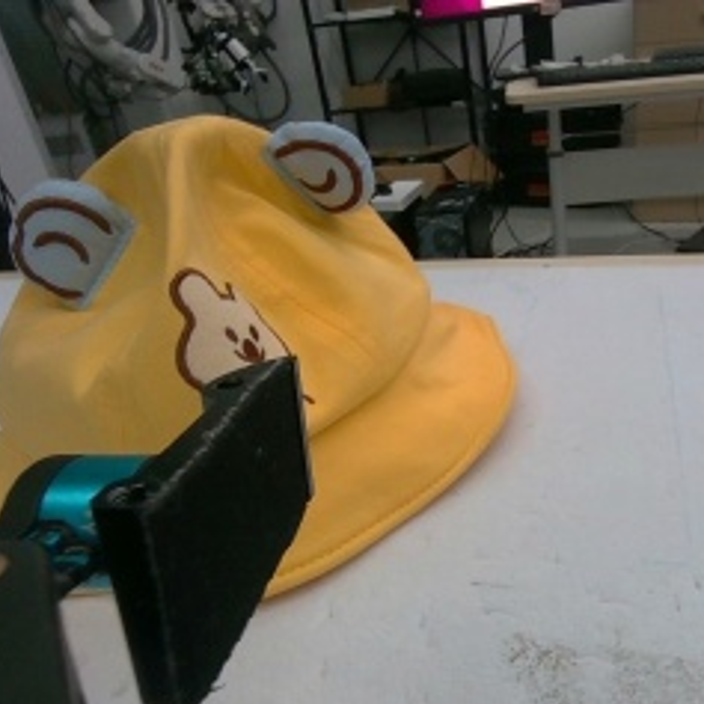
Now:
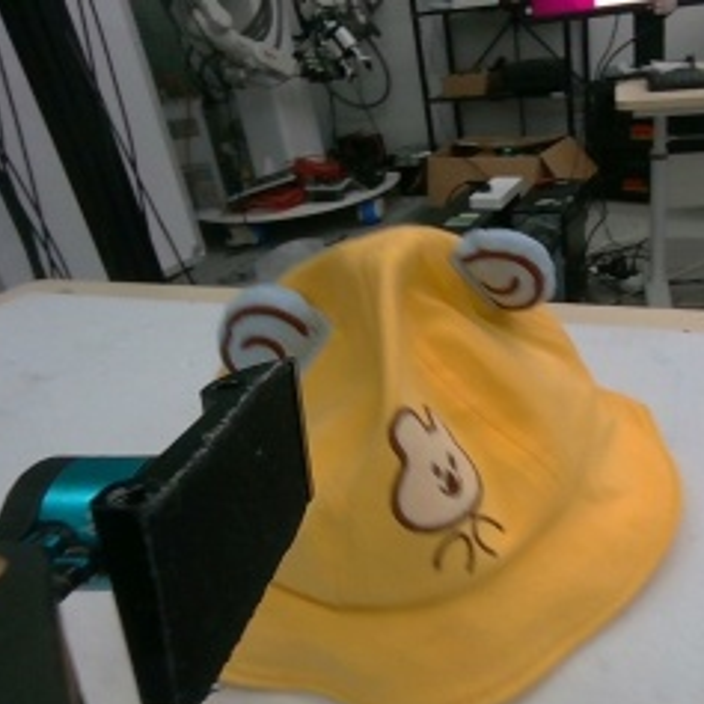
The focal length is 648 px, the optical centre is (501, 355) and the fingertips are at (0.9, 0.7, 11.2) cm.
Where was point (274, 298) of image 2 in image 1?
[67, 191]
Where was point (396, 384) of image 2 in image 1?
[182, 247]
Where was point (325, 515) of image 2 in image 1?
[108, 381]
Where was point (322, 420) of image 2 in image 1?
[120, 303]
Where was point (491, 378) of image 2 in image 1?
[304, 264]
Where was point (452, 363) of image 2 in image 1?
[264, 251]
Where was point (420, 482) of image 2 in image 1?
[210, 343]
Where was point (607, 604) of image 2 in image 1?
[432, 481]
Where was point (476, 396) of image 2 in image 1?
[290, 282]
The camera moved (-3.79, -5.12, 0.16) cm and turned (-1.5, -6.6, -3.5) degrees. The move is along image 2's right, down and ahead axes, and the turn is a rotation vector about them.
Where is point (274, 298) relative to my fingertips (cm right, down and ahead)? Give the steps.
Match in image 1: (67, 191)
Lens distortion: small
Corrected for the turn = (67, 191) rotated by (1.5, 6.6, 3.5) degrees = (176, 162)
Disparity in y = 162 - 298 = -136 px
Pixels from centre = 162 - 355 = -193 px
Depth = (focal length × move down - pixels from centre × move ahead) / disparity = (648 × (-5.12) - (-193) × 0.16) / (-136) = (-3317.76 - (-30.88)) / (-136) = -3286.88 / (-136) = 24.2 cm
Right of the camera = (x - centre x) × depth / focal length = (274 - 501) × 24.2 / 648 = -8.5 cm
Down from the camera = (y - centre y) × depth / focal length = (298 - 355) × 24.2 / 648 = -2.1 cm
From the fingertips = (right, down, depth) - fingertips = (-8.5, -2.1, 24.2) - (0.9, 0.7, 11.2) = (-9.4, -2.8, 13.0) cm
Would closing now pinch that exact spot? no
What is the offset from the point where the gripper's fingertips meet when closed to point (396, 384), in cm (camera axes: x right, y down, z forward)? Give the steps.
Match in image 1: (182, 247)
Lens distortion: small
Corrected for the turn = (182, 247) rotated by (1.5, 6.6, 3.5) degrees = (276, 219)
Disparity in y = 219 - 384 = -165 px
Pixels from centre = 219 - 355 = -136 px
Depth = (focal length × move down - pixels from centre × move ahead) / disparity = (648 × (-5.12) - (-136) × 0.16) / (-165) = (-3317.76 - (-21.76)) / (-165) = -3296 / (-165) = 20.0 cm
Right of the camera = (x - centre x) × depth / focal length = (396 - 501) × 20.0 / 648 = -3.2 cm
Down from the camera = (y - centre y) × depth / focal length = (384 - 355) × 20.0 / 648 = 0.9 cm
From the fingertips = (right, down, depth) - fingertips = (-3.2, 0.9, 20.0) - (0.9, 0.7, 11.2) = (-4.1, 0.2, 8.8) cm
Would closing now pinch that exact spot? no
